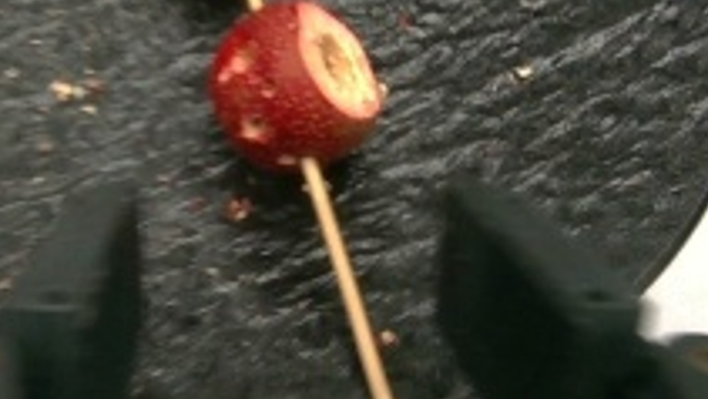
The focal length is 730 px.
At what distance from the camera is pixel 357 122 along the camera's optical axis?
0.113m

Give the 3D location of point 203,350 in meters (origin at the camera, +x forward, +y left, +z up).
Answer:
(0.116, 0.025, -0.024)

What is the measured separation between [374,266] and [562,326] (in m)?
0.058

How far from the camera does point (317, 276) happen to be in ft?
0.425

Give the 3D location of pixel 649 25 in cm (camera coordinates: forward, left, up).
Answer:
(16.3, -5.9, 3.6)

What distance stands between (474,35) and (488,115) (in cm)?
2.0

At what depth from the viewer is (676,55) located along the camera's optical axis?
15.9 centimetres

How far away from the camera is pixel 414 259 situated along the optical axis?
0.134 meters

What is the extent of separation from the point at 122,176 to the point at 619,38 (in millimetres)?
105

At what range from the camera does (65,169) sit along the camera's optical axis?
12.9 cm

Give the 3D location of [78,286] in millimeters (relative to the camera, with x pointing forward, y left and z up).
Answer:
(70, 28, -9)

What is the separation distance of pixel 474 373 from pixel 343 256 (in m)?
0.037

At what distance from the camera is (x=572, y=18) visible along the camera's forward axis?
0.165m

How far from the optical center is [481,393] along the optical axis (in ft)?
0.306

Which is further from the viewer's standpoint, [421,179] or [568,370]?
[421,179]

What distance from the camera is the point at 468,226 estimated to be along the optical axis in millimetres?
95

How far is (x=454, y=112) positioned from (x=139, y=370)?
8.1cm

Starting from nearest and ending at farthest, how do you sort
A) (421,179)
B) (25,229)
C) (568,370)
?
(568,370), (25,229), (421,179)

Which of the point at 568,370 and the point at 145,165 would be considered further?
the point at 145,165

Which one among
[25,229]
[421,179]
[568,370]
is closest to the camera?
[568,370]

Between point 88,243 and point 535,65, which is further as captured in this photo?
point 535,65

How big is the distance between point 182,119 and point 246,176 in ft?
0.058

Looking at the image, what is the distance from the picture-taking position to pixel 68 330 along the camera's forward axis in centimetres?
6.6
